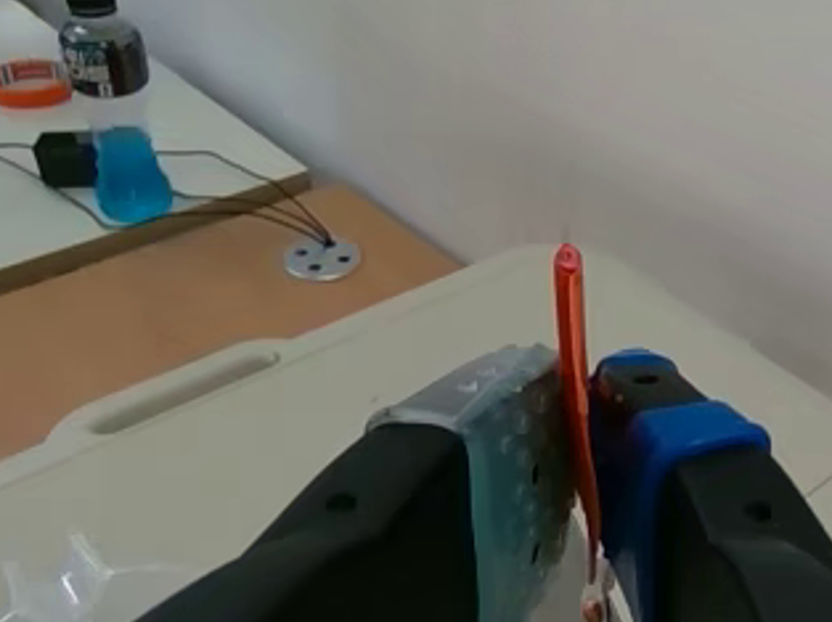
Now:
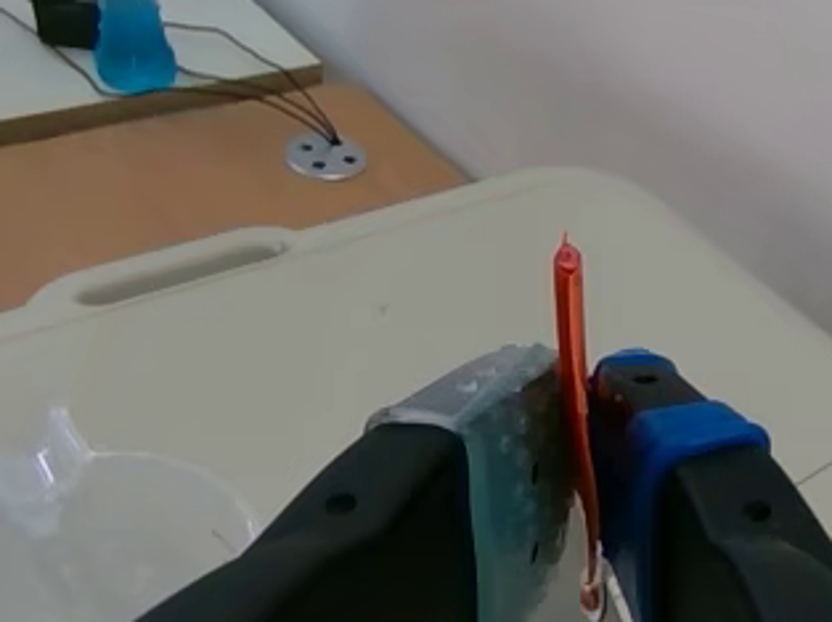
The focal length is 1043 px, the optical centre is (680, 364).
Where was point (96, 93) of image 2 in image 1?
[100, 228]
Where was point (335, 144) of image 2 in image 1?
[328, 245]
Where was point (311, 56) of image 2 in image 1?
[299, 165]
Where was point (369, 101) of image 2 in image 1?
[357, 201]
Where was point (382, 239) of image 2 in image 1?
[369, 338]
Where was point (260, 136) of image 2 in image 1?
[258, 248]
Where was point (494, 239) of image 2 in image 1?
[474, 324]
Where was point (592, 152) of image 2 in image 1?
[569, 225]
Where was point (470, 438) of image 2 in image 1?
on the gripper
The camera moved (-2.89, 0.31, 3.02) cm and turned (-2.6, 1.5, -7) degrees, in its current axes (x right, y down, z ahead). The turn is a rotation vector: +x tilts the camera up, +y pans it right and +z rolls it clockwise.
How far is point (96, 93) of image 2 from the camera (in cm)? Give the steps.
Same point in image 1: (100, 228)
Lens distortion: too large to triangulate
Depth by eye: about 93.7 cm
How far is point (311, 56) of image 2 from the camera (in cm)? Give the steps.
Same point in image 1: (299, 165)
Lens distortion: small
Without the rotation = (299, 165) rotated by (2.6, -1.5, 7) degrees = (294, 66)
Parallax in x = 294 - 311 = -17 px
Pixels from centre = 294 - 680 = -386 px
Depth = (focal length * move right - pixels from centre * move ahead) / parallax = (1043 * (-2.89) - (-386) * 3.02) / (-17) = (-3014.27 - (-1165.72)) / (-17) = -1848.55 / (-17) = 108.7 cm
